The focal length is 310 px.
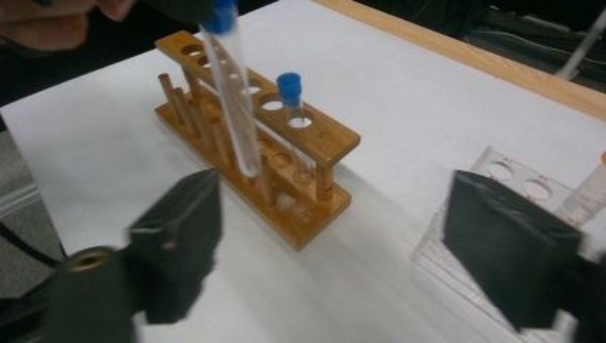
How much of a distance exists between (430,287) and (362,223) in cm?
7.2

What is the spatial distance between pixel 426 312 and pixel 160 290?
21.3 centimetres

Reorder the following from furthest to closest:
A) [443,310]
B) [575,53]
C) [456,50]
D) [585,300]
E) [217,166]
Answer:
[575,53]
[456,50]
[217,166]
[443,310]
[585,300]

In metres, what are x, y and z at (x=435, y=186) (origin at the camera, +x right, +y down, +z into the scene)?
(0.126, 0.015, 0.296)

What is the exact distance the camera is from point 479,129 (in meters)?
0.346

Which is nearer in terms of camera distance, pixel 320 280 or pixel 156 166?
pixel 320 280

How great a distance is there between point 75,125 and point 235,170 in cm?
22.5

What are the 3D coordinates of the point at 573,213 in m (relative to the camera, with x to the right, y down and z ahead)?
(0.168, 0.026, 0.191)

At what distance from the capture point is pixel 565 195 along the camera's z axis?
0.663 feet

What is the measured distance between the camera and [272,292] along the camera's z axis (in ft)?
0.771

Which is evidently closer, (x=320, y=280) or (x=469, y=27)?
(x=320, y=280)

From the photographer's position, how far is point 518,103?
0.373 meters

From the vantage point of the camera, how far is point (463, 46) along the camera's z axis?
0.501 meters

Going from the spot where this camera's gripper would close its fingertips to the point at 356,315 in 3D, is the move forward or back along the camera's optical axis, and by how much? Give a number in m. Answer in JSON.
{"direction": "forward", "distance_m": 0.111}

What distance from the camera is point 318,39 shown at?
487 mm

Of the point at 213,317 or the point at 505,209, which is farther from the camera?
the point at 213,317

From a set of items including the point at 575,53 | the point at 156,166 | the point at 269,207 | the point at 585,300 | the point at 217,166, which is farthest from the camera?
the point at 575,53

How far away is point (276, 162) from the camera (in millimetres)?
301

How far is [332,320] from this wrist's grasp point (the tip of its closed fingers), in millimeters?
148

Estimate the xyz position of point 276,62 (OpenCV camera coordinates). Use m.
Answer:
(-0.037, -0.157, 0.447)

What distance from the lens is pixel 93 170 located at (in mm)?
319

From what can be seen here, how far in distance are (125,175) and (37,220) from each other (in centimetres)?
99.9

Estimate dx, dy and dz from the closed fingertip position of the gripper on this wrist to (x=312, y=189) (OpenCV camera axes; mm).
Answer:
(0, 10, 166)

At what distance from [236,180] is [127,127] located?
0.171 metres

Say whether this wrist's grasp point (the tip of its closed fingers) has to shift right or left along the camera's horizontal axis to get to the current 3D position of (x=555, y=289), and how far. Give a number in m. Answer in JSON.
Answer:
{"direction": "right", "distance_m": 0.040}

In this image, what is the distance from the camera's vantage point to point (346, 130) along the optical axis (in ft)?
0.736

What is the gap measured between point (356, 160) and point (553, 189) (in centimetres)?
16.2
